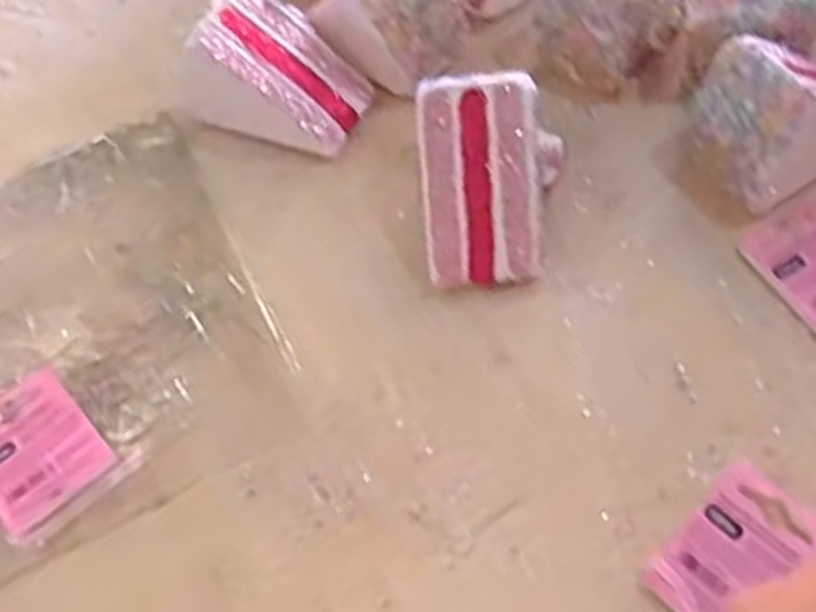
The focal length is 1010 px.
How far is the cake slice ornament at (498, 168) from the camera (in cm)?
43.4
